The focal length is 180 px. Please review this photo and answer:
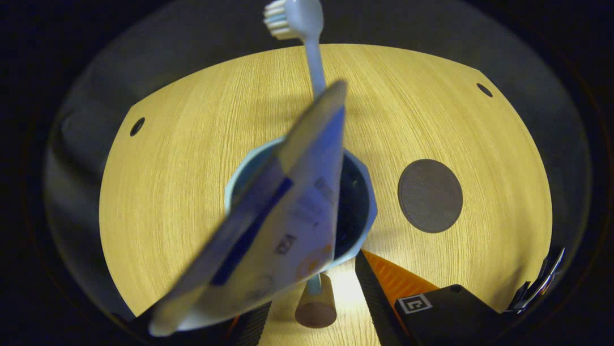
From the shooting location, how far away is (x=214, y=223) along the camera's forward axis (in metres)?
0.192

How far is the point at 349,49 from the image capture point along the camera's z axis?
0.978ft

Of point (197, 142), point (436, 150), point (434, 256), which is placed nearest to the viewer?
point (434, 256)

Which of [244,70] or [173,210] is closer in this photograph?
[173,210]

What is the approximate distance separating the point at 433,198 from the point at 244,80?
366 millimetres

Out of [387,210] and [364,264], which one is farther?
[387,210]

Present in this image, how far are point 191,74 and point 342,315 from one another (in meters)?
0.606

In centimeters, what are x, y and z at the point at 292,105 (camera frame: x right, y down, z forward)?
(-2.2, -11.1, 24.4)

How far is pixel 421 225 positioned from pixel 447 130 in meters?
0.172

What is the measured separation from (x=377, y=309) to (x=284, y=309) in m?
0.139

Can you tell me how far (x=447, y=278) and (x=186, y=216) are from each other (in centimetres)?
35.6

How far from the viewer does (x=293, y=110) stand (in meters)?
0.240

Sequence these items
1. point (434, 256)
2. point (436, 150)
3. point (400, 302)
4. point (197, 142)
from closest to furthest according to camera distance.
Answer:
point (400, 302)
point (434, 256)
point (436, 150)
point (197, 142)

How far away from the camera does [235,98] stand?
26.3 cm

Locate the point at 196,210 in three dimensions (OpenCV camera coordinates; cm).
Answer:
(-14.4, 5.1, 19.9)

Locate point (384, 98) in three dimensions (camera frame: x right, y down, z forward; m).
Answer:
(0.115, -0.131, 0.237)

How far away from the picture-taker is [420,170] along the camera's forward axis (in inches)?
7.60

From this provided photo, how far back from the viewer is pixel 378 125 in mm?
220

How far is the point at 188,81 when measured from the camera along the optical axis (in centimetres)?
31.2

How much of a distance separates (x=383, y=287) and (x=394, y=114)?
240mm

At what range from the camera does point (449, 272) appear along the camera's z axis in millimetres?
140

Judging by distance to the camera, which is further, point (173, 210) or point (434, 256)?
point (173, 210)

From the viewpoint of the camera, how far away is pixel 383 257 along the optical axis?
164mm
